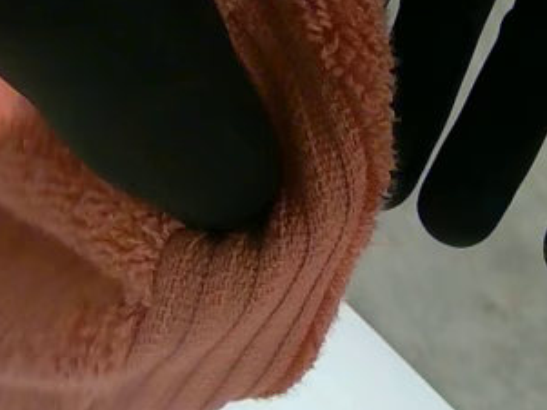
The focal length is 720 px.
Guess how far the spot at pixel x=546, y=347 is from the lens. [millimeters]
I'd estimate 682 mm.
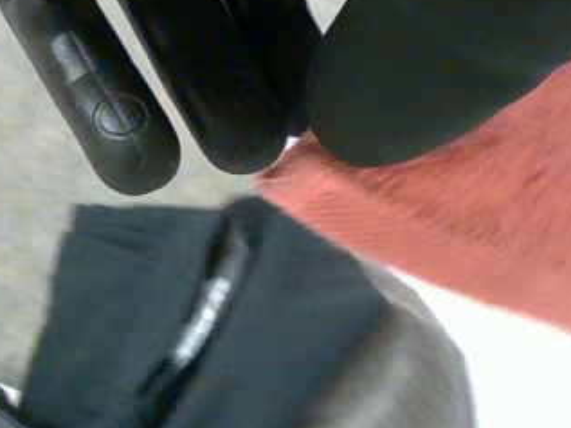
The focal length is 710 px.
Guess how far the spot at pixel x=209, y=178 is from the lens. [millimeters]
I'd estimate 782 mm.
